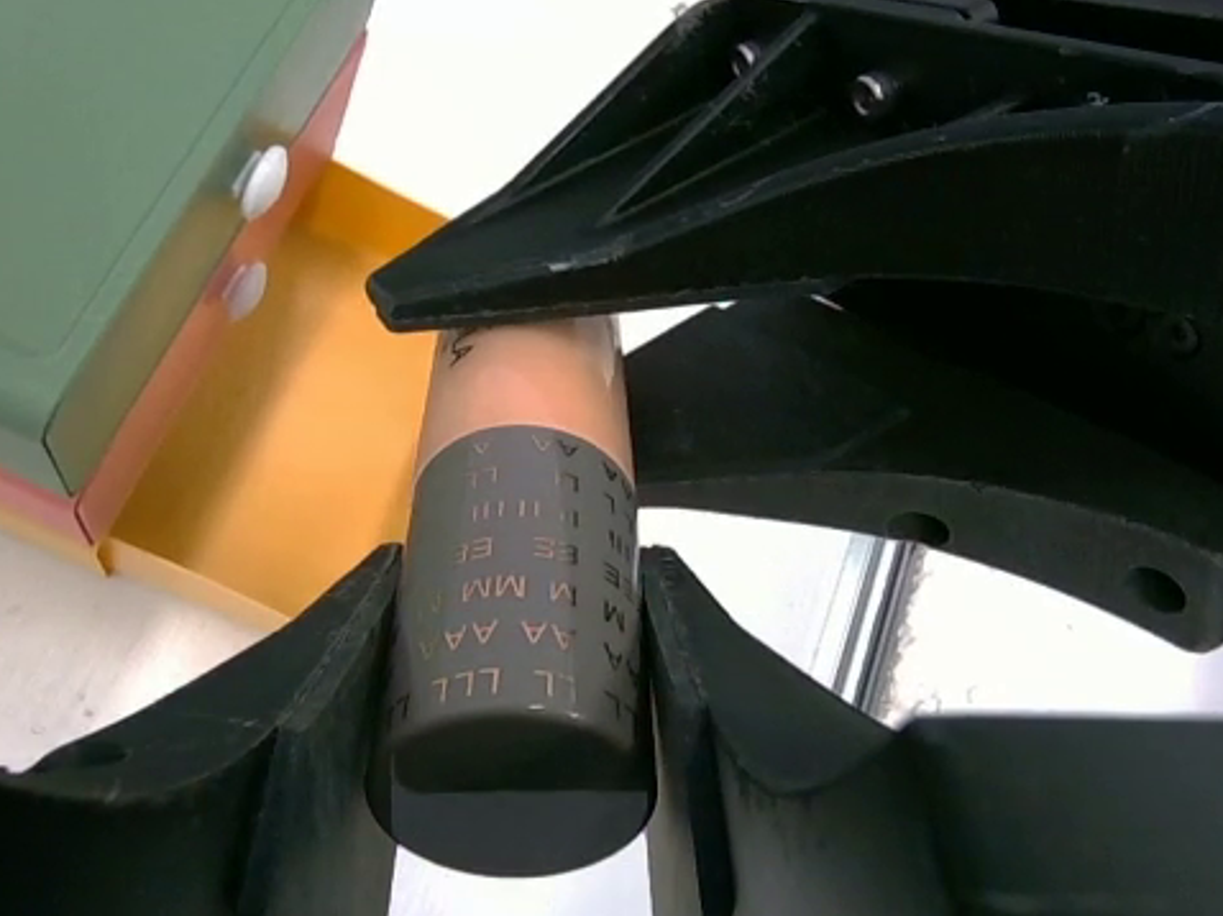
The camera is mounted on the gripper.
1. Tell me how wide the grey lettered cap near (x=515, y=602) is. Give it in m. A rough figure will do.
0.03
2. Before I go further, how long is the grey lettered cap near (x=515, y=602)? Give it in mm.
53
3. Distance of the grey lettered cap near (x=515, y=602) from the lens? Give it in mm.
106
